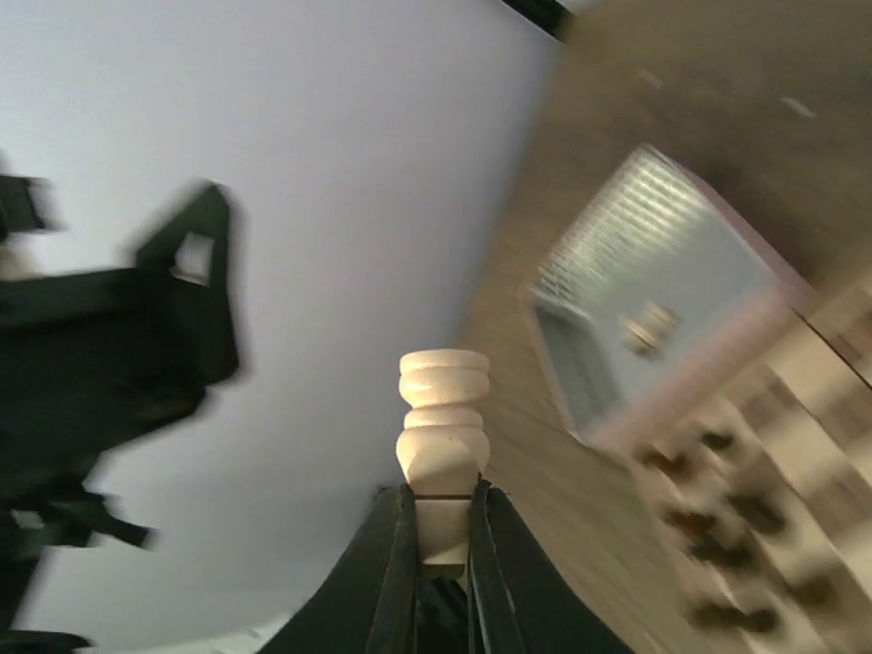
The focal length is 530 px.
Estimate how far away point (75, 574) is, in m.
0.636
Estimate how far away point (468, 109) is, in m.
0.755
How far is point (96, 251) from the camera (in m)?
0.597
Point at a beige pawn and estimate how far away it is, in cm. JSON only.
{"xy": [443, 448], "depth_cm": 9.3}
